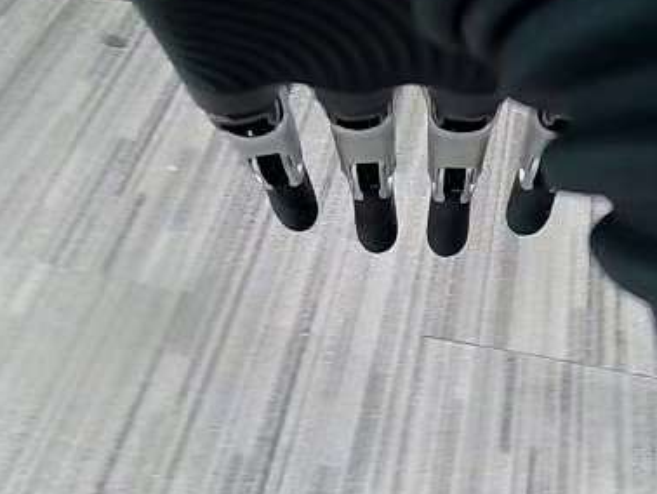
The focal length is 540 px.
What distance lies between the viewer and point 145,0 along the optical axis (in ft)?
0.250

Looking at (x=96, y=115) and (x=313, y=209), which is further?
(x=96, y=115)

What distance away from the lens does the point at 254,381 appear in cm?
62.2

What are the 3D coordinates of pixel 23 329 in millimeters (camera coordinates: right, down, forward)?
(-345, 99, 684)

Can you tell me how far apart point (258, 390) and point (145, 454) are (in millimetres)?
129

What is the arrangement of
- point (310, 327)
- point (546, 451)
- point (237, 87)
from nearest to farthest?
point (237, 87), point (546, 451), point (310, 327)

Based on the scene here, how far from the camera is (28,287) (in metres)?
0.716

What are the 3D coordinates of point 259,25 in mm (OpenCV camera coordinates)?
(-8, -28, 77)

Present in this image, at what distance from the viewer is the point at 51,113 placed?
0.878m

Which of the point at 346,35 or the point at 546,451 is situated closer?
the point at 346,35

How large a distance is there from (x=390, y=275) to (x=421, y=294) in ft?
0.158

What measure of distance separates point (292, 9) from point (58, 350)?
68.0 centimetres

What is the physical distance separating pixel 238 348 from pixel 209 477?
0.146 meters

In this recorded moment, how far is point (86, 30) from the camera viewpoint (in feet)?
3.201

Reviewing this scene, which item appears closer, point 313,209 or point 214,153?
point 313,209

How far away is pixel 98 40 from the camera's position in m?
0.961

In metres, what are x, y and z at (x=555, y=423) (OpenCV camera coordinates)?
(0.254, 0.199, 0.561)

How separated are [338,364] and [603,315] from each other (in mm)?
338

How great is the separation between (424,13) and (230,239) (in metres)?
0.684

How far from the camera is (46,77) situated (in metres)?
0.920

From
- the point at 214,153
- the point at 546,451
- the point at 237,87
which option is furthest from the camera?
the point at 214,153

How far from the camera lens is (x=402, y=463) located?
1.817 ft

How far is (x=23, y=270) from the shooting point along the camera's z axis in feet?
2.394
